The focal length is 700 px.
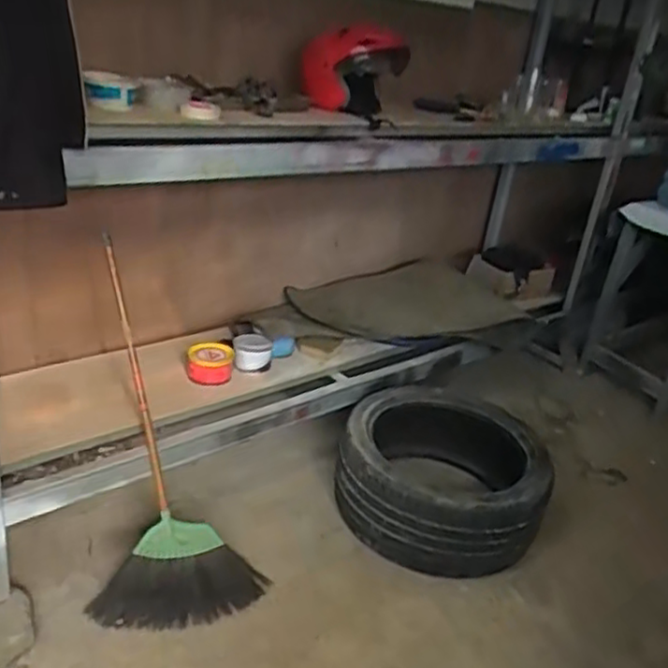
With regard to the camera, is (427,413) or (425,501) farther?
(427,413)

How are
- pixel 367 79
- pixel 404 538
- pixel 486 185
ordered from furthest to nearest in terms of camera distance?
1. pixel 486 185
2. pixel 404 538
3. pixel 367 79

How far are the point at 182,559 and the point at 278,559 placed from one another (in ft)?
0.86

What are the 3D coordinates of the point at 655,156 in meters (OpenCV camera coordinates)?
(1.064, -0.587, 2.309)

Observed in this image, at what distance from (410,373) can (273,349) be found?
1.566 ft

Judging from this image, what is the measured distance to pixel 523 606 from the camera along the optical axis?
180.8 centimetres

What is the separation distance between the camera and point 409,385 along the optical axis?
2228 mm

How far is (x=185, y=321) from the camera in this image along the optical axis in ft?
7.66

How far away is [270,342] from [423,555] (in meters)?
0.71

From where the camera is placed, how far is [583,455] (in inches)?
92.24

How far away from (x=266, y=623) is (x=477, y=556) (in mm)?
556

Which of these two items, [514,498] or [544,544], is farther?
[544,544]

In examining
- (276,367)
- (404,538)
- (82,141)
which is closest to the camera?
(82,141)

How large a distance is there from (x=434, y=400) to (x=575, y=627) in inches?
28.16

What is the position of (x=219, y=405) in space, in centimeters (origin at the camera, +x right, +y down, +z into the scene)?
(-31.7, 19.8, 192.8)

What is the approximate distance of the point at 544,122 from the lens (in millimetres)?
2146

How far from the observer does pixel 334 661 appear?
1615mm

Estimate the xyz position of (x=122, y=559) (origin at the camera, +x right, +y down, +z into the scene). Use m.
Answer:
(-0.545, 0.578, 1.792)

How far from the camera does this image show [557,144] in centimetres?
203.2

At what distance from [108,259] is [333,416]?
85.8 centimetres

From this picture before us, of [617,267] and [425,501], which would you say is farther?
[617,267]

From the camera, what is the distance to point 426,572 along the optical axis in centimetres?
182.0

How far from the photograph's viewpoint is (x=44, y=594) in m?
1.68
